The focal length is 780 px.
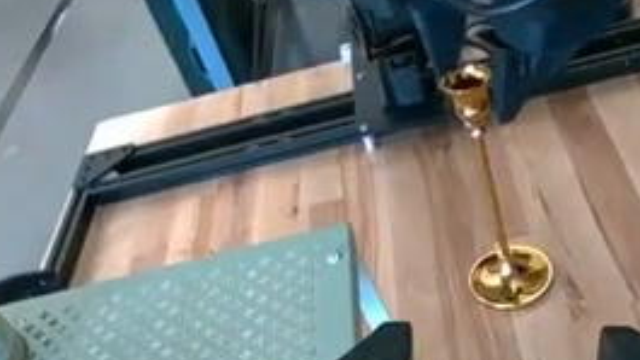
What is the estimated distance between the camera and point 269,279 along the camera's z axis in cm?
47.8

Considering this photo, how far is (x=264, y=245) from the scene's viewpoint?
0.51m

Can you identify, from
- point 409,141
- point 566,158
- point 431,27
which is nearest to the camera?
point 431,27

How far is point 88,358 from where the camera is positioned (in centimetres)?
47.2

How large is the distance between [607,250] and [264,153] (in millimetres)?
392

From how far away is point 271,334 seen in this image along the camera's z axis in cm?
44.1

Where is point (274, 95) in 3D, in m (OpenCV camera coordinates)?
(-0.051, -0.099, 0.963)

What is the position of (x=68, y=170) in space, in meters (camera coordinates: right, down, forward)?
(-0.804, -0.025, 2.707)

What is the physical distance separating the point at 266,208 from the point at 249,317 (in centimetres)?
34.9

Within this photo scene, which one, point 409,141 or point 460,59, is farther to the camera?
point 409,141

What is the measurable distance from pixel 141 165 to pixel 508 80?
551mm

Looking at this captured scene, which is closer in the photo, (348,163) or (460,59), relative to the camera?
(460,59)

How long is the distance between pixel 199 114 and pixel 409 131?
28.1 centimetres

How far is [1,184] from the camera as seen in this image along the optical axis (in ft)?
9.11

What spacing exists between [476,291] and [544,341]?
0.08m

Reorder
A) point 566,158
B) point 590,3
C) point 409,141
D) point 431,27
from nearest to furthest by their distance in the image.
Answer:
1. point 590,3
2. point 431,27
3. point 566,158
4. point 409,141

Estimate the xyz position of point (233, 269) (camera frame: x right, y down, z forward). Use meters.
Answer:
(-0.052, 0.056, 0.495)

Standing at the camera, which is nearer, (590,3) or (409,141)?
(590,3)

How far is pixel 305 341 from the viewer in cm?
42.9

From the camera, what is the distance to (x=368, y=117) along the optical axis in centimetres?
83.5

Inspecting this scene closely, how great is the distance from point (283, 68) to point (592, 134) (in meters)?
1.75

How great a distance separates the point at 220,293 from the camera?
482mm

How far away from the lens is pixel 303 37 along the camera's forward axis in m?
2.65
